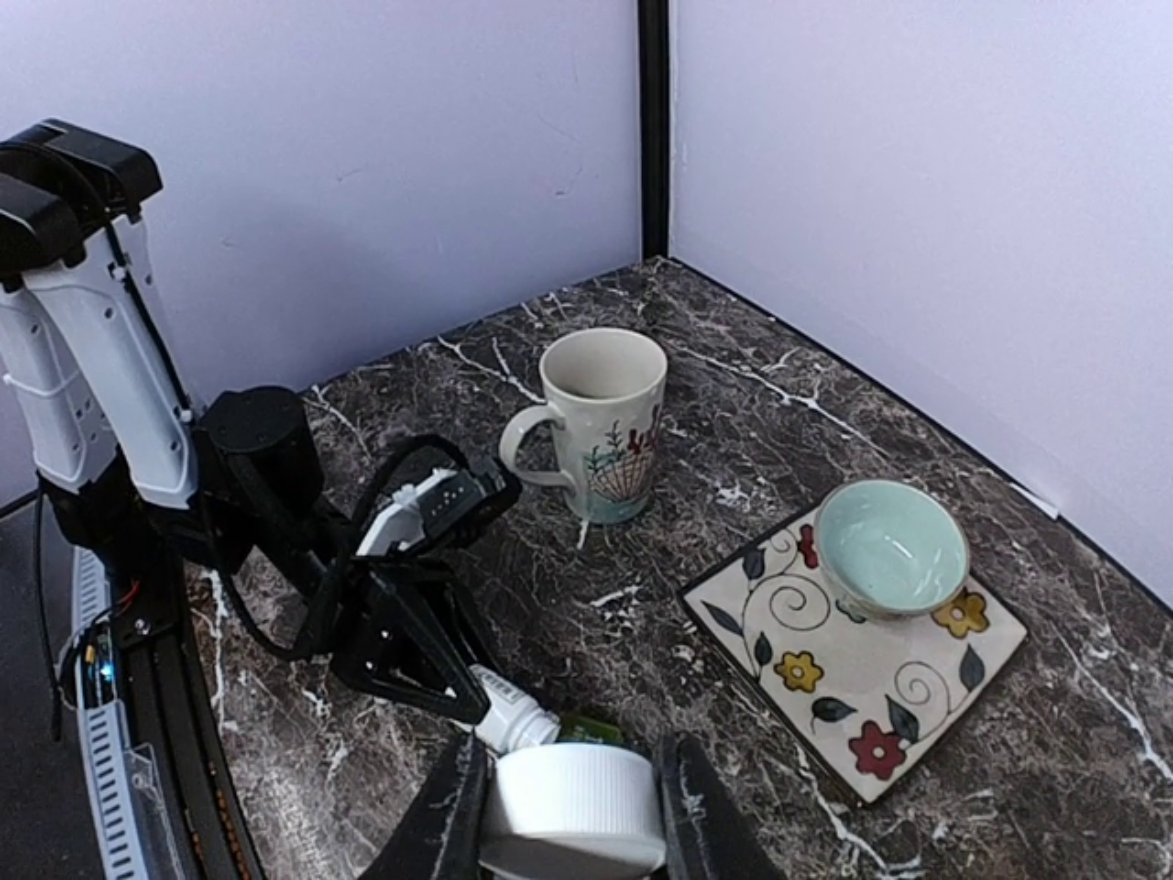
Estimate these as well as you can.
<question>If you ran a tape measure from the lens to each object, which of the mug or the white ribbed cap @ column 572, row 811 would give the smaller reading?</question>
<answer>the white ribbed cap</answer>
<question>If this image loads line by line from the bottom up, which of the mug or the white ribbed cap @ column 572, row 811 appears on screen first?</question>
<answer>the white ribbed cap</answer>
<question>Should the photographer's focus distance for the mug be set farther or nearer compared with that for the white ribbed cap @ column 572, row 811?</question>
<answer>farther</answer>
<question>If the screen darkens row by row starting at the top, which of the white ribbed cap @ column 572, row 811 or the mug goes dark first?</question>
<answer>the mug</answer>
